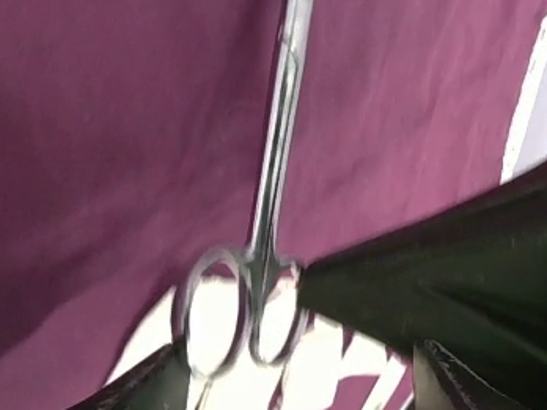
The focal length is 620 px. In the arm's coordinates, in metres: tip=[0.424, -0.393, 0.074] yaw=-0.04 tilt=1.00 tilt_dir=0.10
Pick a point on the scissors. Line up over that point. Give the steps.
Scissors: at (256, 266)
Going straight down, the gripper lands at: (143, 261)
Error right in the picture ≈ 0.010 m
Error up in the picture ≈ 0.007 m
Picture right, in the arm's axes = (cos(yaw), sin(yaw)) = (cos(-0.04), sin(-0.04)) = (0.999, -0.040)
Picture up, in the arm's axes = (-sin(yaw), cos(yaw)) = (0.040, 0.999)
Move = error right × picture right + error up × picture up = 0.010 × (0.999, -0.040) + 0.007 × (0.040, 0.999) = (0.010, 0.007) m
Goal = tip + move = (0.424, -0.393) + (0.010, 0.007) = (0.434, -0.386) m
Distance to move = √(0.010² + 0.007²) = 0.012 m
Lined up to begin with (within 0.02 m)? 0.012 < 0.02, so yes
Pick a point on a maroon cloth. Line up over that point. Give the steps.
Maroon cloth: at (47, 30)
Going straight down, the gripper lands at: (143, 261)
Error right in the picture ≈ -0.009 m
Error up in the picture ≈ 0.069 m
Picture right, in the arm's axes = (cos(yaw), sin(yaw)) = (cos(-0.04), sin(-0.04)) = (0.999, -0.040)
Picture up, in the arm's axes = (-sin(yaw), cos(yaw)) = (0.040, 0.999)
Move = error right × picture right + error up × picture up = -0.009 × (0.999, -0.040) + 0.069 × (0.040, 0.999) = (-0.006, 0.069) m
Goal = tip + move = (0.424, -0.393) + (-0.006, 0.069) = (0.418, -0.324) m
Distance to move = √((-0.006)² + 0.069²) = 0.069 m
Lined up to begin with (within 0.02 m)? 0.069 ≥ 0.02, so no
